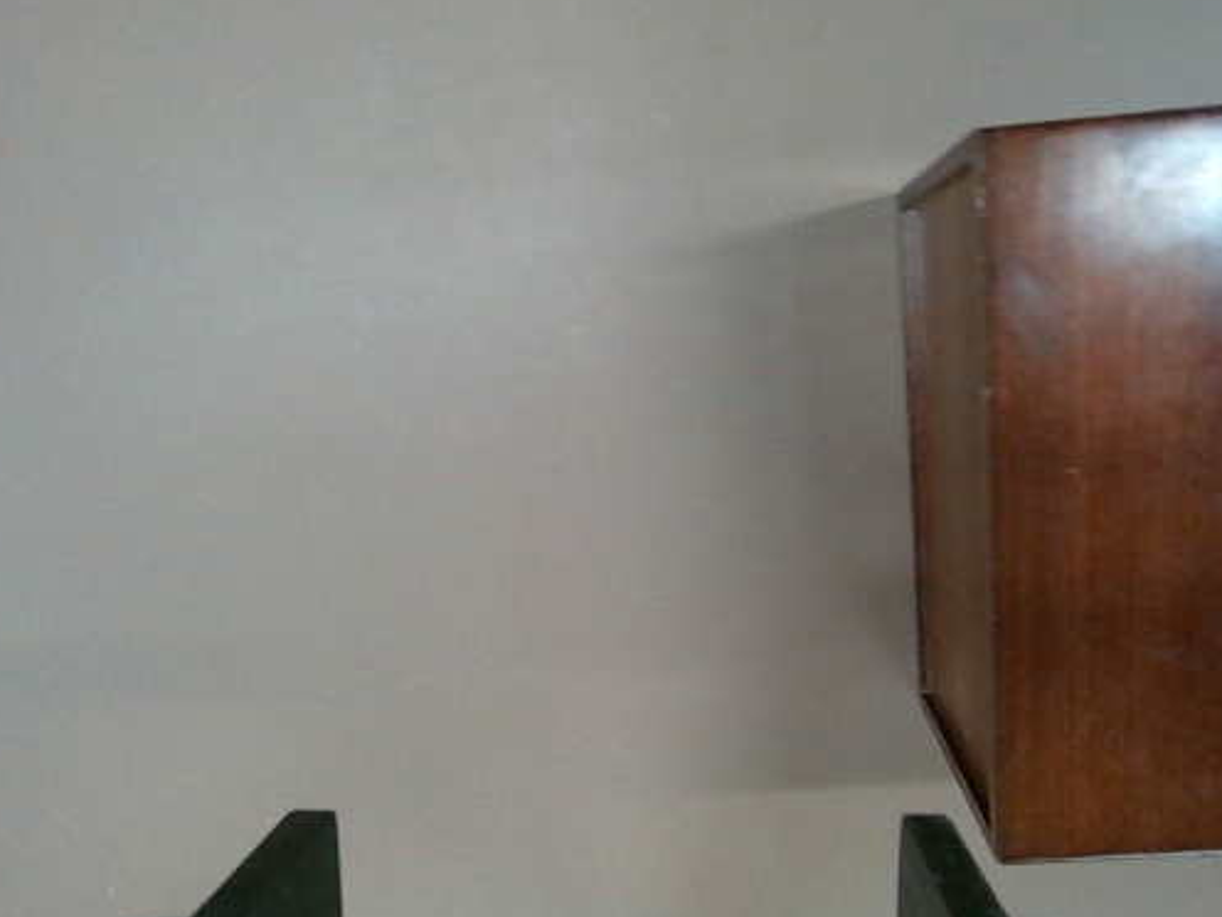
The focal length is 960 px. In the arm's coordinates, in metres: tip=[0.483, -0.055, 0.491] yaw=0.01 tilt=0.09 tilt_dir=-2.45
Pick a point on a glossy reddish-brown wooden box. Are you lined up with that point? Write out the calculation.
Glossy reddish-brown wooden box: pixel (1181, 319)
Spot straight below the gripper: (715, 489)
Gap right in the image ≈ 0.210 m
Gap up in the image ≈ 0.101 m
Image right, in the arm's axes = (cos(yaw), sin(yaw)) = (cos(0.01), sin(0.01)) = (1.000, 0.010)
Image up, in the arm's axes = (-sin(yaw), cos(yaw)) = (-0.010, 1.000)
Move = gap right × image right + gap up × image up = 0.210 × (1.000, 0.010) + 0.101 × (-0.010, 1.000) = (0.209, 0.103) m
Goal = tip + move = (0.483, -0.055) + (0.209, 0.103) = (0.692, 0.048) m
Length of the move = √(0.209² + 0.103²) = 0.233 m
Lined up (within 0.02 m)? 0.233 ≥ 0.02, so no
